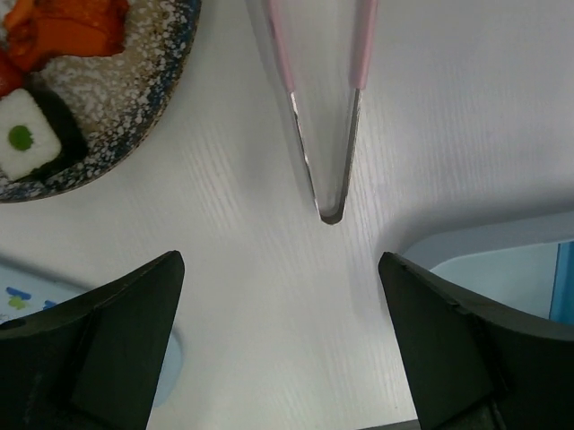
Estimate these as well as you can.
fingers to the food located at (47,29) how far
In cm, please.
=> 15.9 centimetres
fingers to the rice roll located at (42,142) how far
In cm, please.
=> 14.8 centimetres
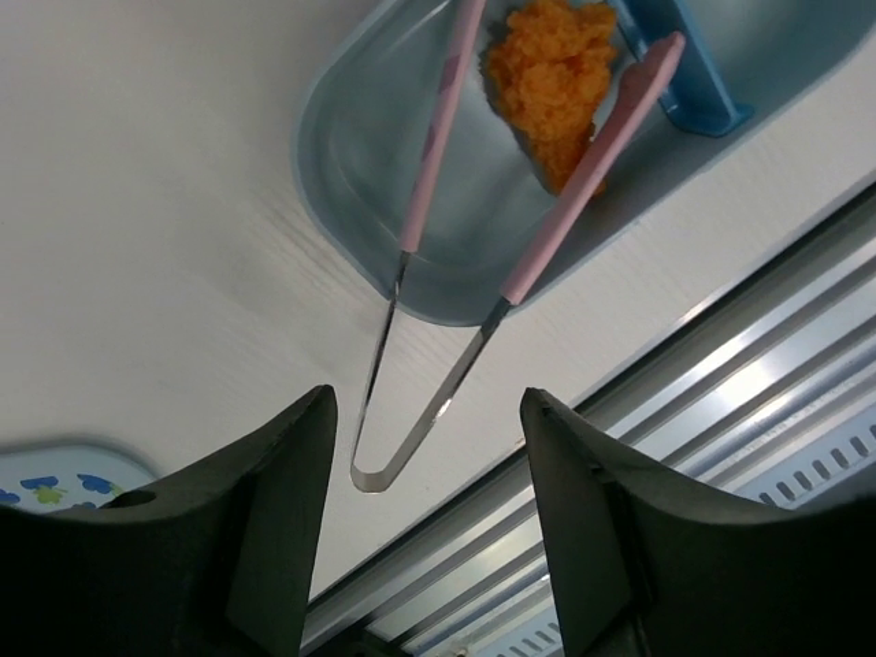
fingers to the round speckled plate located at (56,478) how far
In cm, please.
=> 21.8 centimetres
fingers to the food located at (549,71) how far
In cm, please.
=> 10.3 centimetres
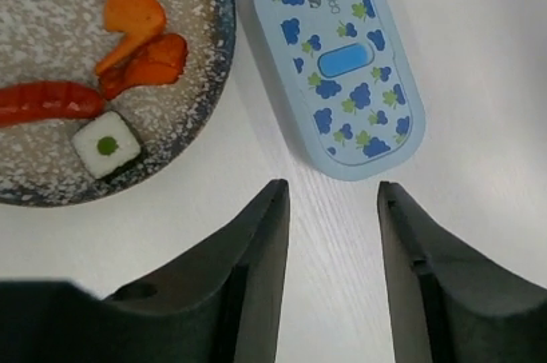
fingers to the food located at (50,99) how far
In cm, please.
=> 30.6 centimetres
fingers to the plate located at (23,26) how far
In cm, please.
=> 35.1 centimetres
